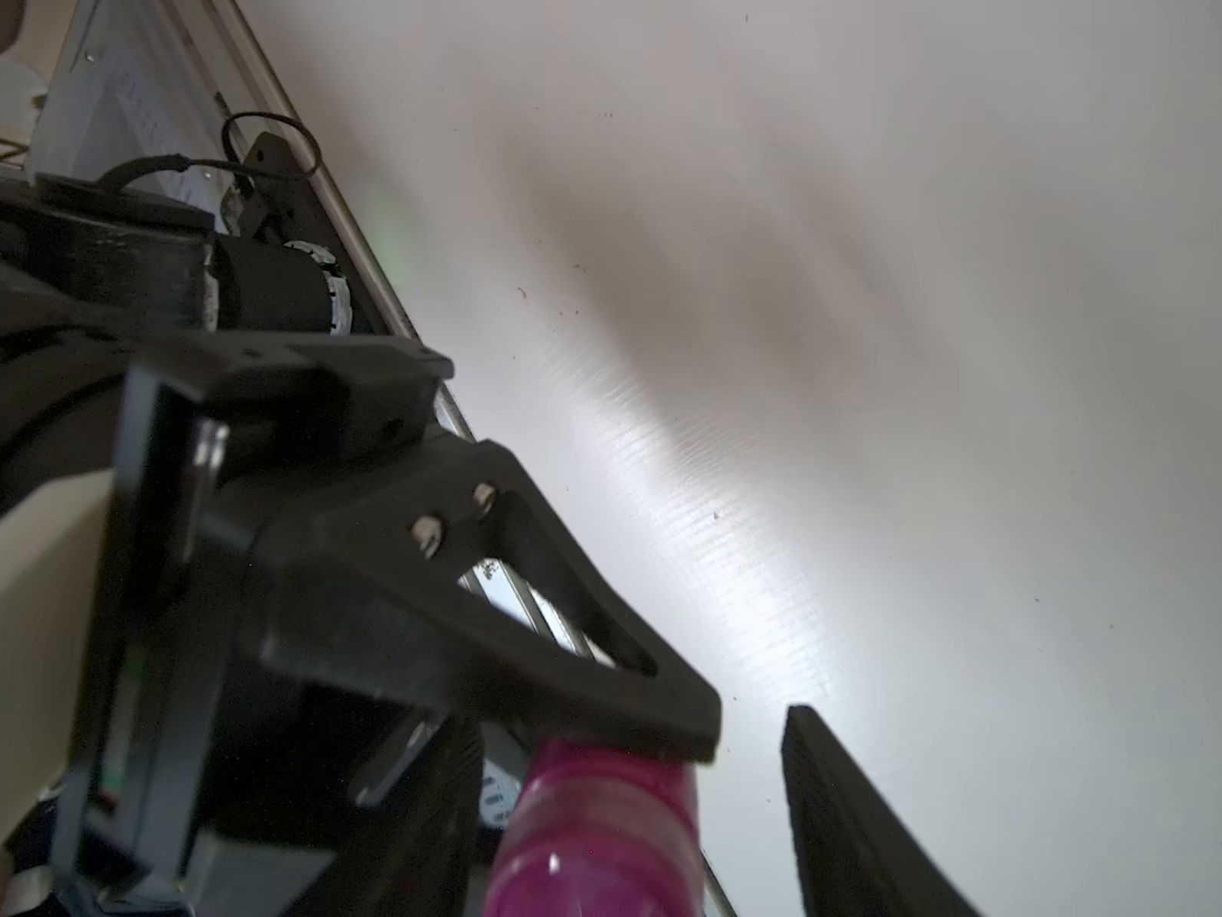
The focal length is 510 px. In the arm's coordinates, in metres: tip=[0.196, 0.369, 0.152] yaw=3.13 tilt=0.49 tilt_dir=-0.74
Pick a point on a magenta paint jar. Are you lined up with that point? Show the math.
Magenta paint jar: at (600, 845)
Going straight down, the gripper lands at: (625, 745)
Gap right in the image ≈ 0.004 m
Gap up in the image ≈ 0.000 m
Image right, in the arm's axes = (cos(yaw), sin(yaw)) = (cos(3.13), sin(3.13)) = (-1.000, 0.012)
Image up, in the arm's axes = (-sin(yaw), cos(yaw)) = (-0.012, -1.000)
Move = gap right × image right + gap up × image up = 0.004 × (-1.000, 0.012) + 0.000 × (-0.012, -1.000) = (-0.004, 0.000) m
Target = tip + move = (0.196, 0.369) + (-0.004, 0.000) = (0.192, 0.369) m
Distance to move = √((-0.004)² + 0.000²) = 0.004 m
Lined up (within 0.02 m)? 0.004 < 0.02, so yes
